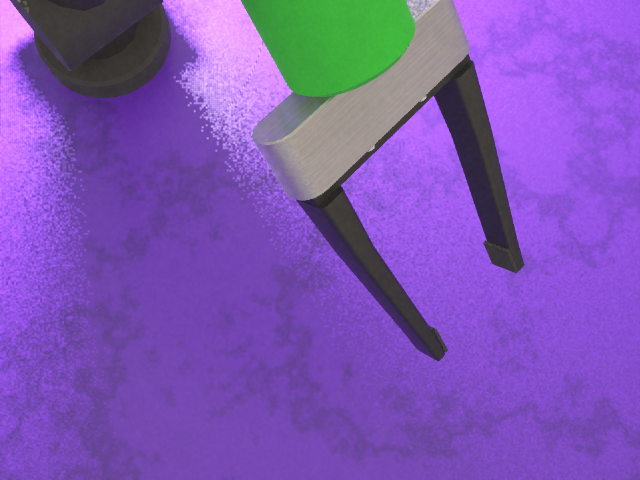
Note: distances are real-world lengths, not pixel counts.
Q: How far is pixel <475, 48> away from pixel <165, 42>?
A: roughly 13.2 in
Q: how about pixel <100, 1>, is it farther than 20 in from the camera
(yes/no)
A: yes
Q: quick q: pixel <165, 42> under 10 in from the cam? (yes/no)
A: no
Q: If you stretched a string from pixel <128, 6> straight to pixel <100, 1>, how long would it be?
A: roughly 1.2 in
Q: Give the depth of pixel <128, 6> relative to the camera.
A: roughly 28.9 in
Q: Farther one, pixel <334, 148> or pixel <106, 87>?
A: pixel <106, 87>
